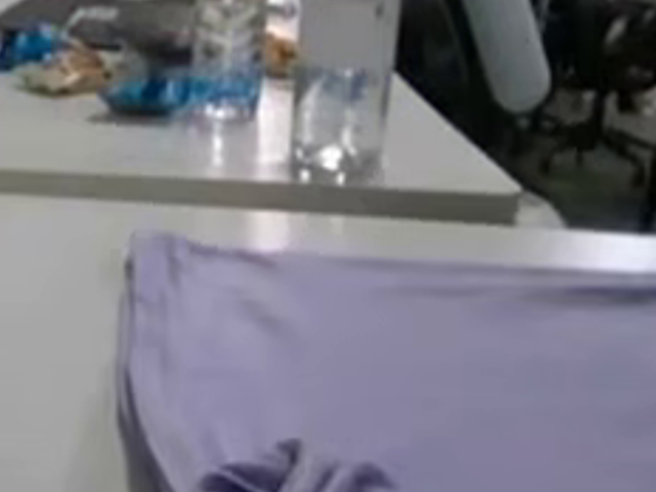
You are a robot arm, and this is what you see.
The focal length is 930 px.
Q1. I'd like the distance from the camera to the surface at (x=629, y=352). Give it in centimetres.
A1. Depth: 40.9 centimetres.

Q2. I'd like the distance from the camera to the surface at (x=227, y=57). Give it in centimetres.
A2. Depth: 78.1 centimetres.

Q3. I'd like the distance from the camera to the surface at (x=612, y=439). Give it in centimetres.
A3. Depth: 33.9 centimetres.

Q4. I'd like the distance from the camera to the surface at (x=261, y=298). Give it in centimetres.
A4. Depth: 42.1 centimetres.

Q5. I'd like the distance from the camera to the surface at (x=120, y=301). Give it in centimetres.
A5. Depth: 43.4 centimetres.

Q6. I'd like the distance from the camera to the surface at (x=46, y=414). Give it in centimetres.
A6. Depth: 33.5 centimetres.

